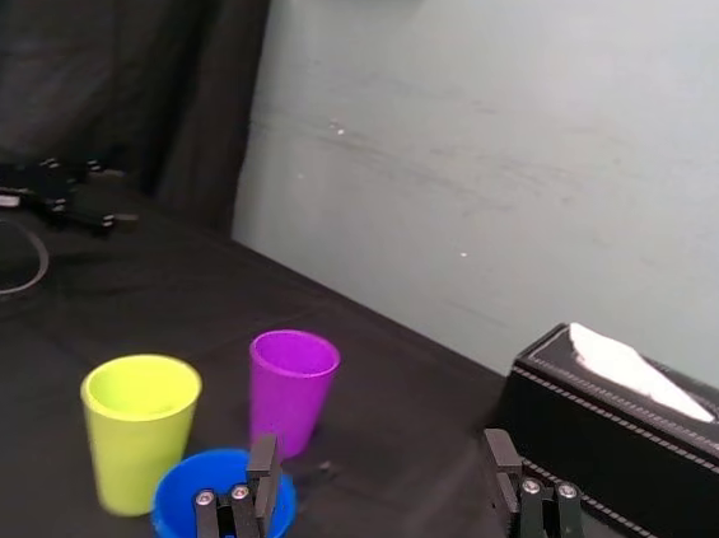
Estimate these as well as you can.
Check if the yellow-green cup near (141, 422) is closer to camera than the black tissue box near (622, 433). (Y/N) Y
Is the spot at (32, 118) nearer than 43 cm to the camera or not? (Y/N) N
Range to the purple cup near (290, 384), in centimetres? About 33.6 cm
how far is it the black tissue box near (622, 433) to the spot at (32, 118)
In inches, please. About 36.9 in
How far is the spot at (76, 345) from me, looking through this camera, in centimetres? About 44.7 cm
